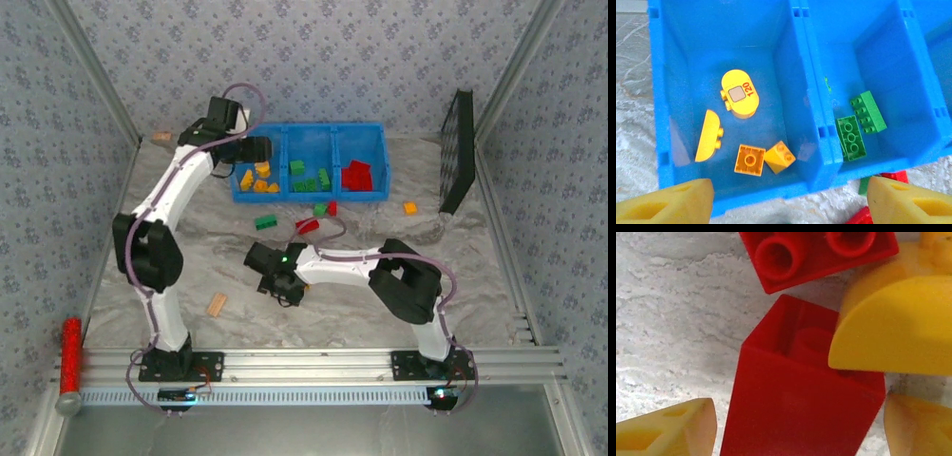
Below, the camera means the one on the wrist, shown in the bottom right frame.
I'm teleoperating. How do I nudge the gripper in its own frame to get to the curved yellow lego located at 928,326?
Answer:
right by 21 mm / up by 48 mm / back by 27 mm
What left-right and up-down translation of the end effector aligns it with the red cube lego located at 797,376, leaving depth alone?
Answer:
left by 1 mm / up by 32 mm
